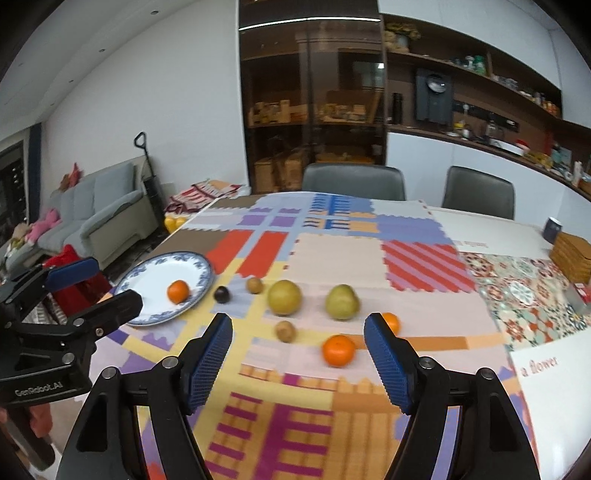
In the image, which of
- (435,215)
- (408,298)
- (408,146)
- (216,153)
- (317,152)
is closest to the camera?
(408,298)

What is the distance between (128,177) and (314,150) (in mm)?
1802

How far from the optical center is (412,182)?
1125mm

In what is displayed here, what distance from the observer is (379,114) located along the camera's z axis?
110.4 centimetres

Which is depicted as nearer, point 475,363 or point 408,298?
point 475,363

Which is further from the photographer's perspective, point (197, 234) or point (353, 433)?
point (197, 234)

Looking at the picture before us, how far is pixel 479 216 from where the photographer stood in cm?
62.9

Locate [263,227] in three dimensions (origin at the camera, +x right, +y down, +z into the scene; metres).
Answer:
(-0.080, -0.033, 0.584)

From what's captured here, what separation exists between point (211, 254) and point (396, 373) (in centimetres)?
46.9

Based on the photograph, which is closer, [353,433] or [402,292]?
[353,433]

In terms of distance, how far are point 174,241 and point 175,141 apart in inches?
63.92

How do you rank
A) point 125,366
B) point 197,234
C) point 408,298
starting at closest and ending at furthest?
1. point 125,366
2. point 408,298
3. point 197,234

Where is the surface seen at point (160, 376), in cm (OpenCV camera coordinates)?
(-4.8, 4.7, 6.0)

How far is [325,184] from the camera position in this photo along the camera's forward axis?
796mm

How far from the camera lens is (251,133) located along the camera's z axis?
132.5 centimetres

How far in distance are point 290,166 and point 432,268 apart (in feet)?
3.99

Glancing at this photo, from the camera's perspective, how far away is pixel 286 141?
138.0cm

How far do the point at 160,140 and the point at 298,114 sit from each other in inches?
52.58

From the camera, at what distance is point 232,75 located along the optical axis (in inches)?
53.95

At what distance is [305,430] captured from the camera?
17.6cm

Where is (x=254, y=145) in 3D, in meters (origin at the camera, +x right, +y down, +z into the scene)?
(-0.262, -0.611, 1.392)

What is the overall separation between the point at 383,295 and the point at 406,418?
205mm

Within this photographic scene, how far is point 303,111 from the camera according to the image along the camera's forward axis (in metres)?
1.24
